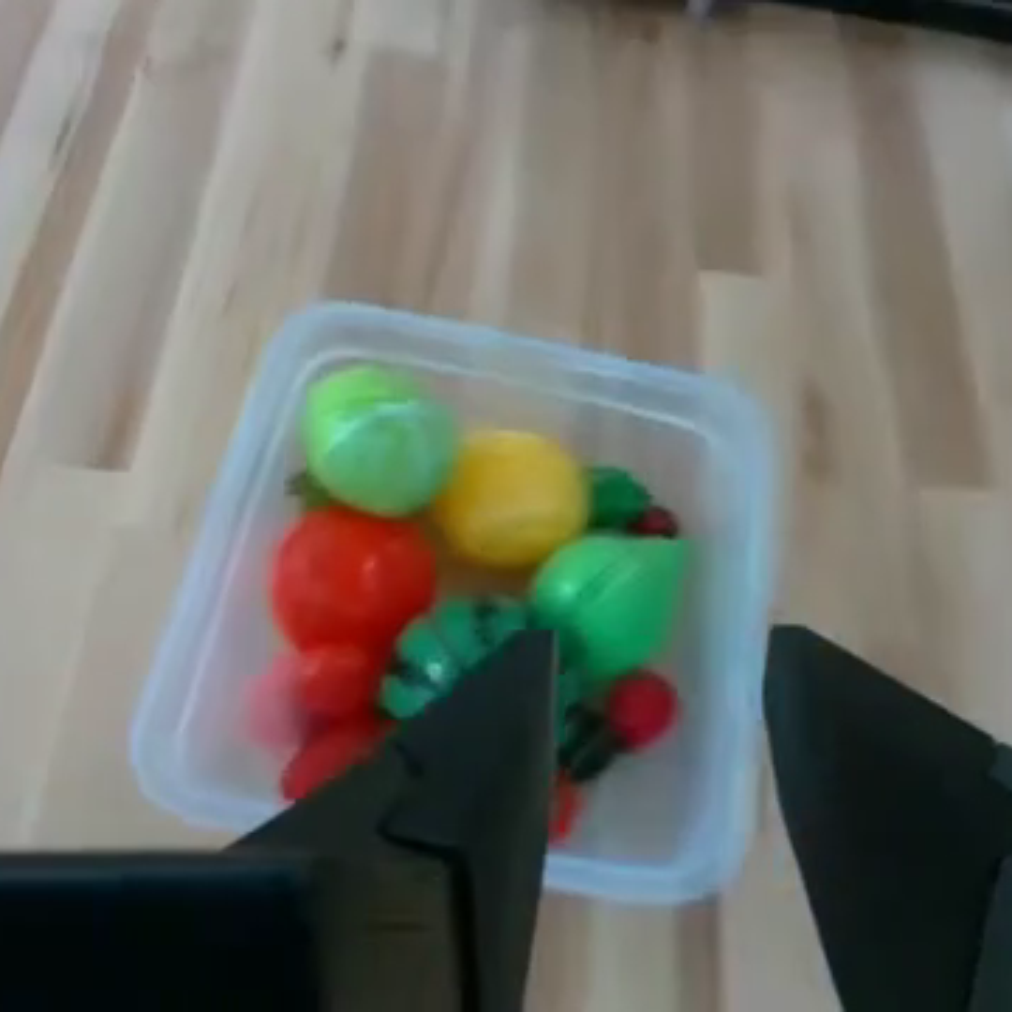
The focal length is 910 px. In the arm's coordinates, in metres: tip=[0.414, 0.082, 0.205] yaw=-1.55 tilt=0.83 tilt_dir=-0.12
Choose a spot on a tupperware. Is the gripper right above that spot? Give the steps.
Tupperware: at (453, 625)
Going straight down, the gripper lands at: (527, 865)
Gap right in the picture ≈ -0.029 m
Gap up in the picture ≈ 0.065 m
Picture right, in the arm's axes = (cos(yaw), sin(yaw)) = (cos(-1.55), sin(-1.55)) = (0.021, -1.000)
Picture up, in the arm's axes = (-sin(yaw), cos(yaw)) = (1.000, 0.021)
Move = gap right × picture right + gap up × picture up = -0.029 × (0.021, -1.000) + 0.065 × (1.000, 0.021) = (0.064, 0.030) m
Goal = tip + move = (0.414, 0.082) + (0.064, 0.030) = (0.478, 0.112) m
Length of the move = √(0.064² + 0.030²) = 0.071 m
Lined up (within 0.02 m)? 0.071 ≥ 0.02, so no
